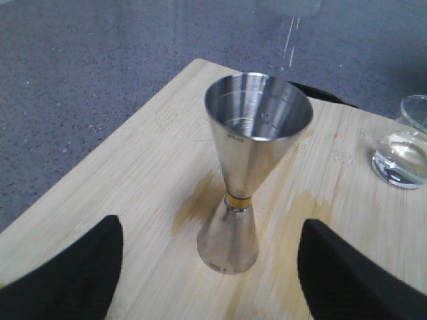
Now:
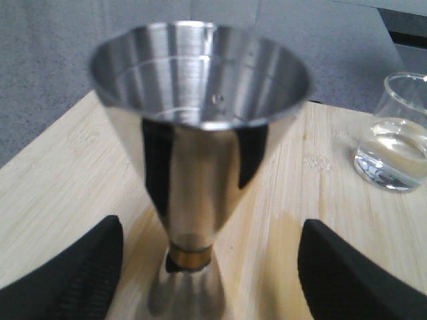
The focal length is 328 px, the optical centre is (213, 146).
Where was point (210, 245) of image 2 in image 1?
[250, 197]
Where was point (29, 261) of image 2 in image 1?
[133, 195]
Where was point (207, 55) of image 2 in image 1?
[262, 91]
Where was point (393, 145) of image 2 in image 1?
[405, 152]
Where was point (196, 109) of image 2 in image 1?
[252, 119]
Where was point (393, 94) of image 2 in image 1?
[405, 114]
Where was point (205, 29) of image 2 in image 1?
[262, 77]
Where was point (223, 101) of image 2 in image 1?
[267, 116]
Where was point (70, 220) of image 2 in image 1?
[158, 174]
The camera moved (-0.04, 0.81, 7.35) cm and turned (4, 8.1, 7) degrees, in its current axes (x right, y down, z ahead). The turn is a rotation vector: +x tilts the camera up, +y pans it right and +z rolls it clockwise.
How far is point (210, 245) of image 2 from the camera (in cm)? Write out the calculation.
In image 1: (250, 197)
Lens distortion: small
Corrected for the turn = (250, 197) rotated by (-4, -8.1, -7) degrees = (211, 218)
Shift in y = 218 − 245 = -27 px
Pixels from centre = 218 − 146 = 72 px
Depth = (focal length × move down − pixels from centre × move ahead) ÷ shift = (328 × 0.81 − 72 × 7.35) ÷ (-27) = (265.68 − 529.2) ÷ (-27) = -263.52 ÷ (-27) = 9.8 cm
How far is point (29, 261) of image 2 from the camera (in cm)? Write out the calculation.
In image 1: (133, 195)
Lens distortion: small
Corrected for the turn = (133, 195) rotated by (-4, -8.1, -7) degrees = (89, 234)
Shift in x = 89 − 29 = 60 px
Pixels from centre = 89 − 213 = -124 px
Depth = (focal length × move right − pixels from centre × move ahead) ÷ shift = (328 × (-0.04) − (-124) × 7.35) ÷ 60 = (-13.12 − (-911.4)) ÷ 60 = 898.28 ÷ 60 = 15.0 cm
